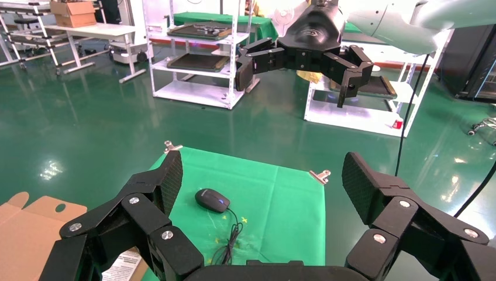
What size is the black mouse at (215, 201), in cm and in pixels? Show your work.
Real size: about 9.2 cm
Edges: (196, 192), (226, 207)
Size in pixels = sqrt((226 - 196)^2 + (207 - 192)^2) = 34 px
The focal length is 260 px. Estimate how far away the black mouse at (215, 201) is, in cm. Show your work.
Distance from the camera = focal length * real size / size in pixels = 260 * 9.2 / 34 = 70.4 cm
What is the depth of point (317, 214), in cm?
71.5
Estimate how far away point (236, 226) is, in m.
0.654
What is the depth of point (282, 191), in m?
0.781
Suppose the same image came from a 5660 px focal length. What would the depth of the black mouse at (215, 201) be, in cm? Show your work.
Distance from the camera = focal length * real size / size in pixels = 5660 * 9.2 / 34 = 1531.5 cm
